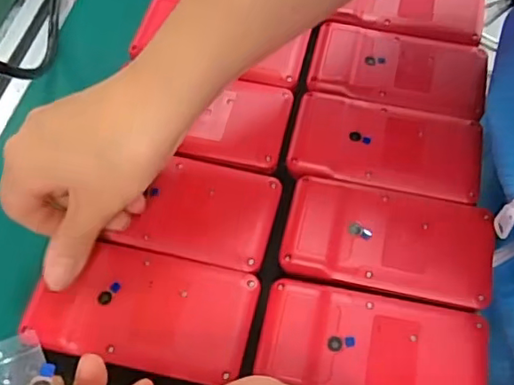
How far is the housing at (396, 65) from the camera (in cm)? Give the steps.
Edges: (313, 53), (486, 85)
True size ≈ 12.0 cm
Size in pixels = sqrt((486 - 313)^2 + (85 - 53)^2) = 176 px
Focal length ≈ 570 px
Depth = focal length * true size / size in pixels = 570 * 12.0 / 176 = 38.9 cm
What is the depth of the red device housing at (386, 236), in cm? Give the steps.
Edges: (286, 223), (492, 261)
True size ≈ 12.2 cm
Size in pixels = sqrt((492 - 286)^2 + (261 - 223)^2) = 209 px
Depth = focal length * true size / size in pixels = 570 * 12.2 / 209 = 33.3 cm
